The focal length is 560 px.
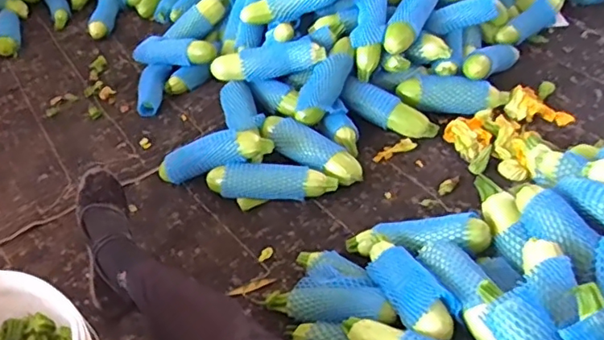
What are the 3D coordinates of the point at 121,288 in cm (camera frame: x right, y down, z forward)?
(-28.0, 18.4, 85.5)

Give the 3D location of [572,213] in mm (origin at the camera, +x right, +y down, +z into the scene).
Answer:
(375, 62, 804)

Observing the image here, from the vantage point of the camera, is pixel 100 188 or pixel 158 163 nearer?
pixel 100 188

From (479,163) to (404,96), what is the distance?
0.743 feet

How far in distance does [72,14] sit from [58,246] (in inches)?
35.31

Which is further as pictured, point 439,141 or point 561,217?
point 439,141

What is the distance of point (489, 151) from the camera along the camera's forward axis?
44.16 inches

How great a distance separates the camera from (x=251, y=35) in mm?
1291

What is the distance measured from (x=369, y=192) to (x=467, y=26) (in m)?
0.475

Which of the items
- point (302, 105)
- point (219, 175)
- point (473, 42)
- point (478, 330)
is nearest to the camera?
point (478, 330)

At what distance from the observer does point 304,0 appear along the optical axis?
1.250 m

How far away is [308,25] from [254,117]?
0.863ft

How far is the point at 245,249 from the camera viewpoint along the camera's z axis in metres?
0.996

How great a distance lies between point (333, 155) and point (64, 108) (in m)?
0.681

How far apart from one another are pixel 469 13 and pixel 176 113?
2.233 feet

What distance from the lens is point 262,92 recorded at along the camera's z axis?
4.016 ft

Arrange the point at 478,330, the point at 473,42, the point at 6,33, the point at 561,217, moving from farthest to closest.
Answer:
the point at 6,33
the point at 473,42
the point at 561,217
the point at 478,330

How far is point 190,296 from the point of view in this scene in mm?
782

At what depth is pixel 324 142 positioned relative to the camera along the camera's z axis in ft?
3.584

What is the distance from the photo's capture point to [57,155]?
119.4 cm

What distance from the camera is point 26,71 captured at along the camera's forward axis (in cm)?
144.7

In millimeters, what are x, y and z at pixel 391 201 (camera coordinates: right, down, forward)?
(167, 59, 1069)
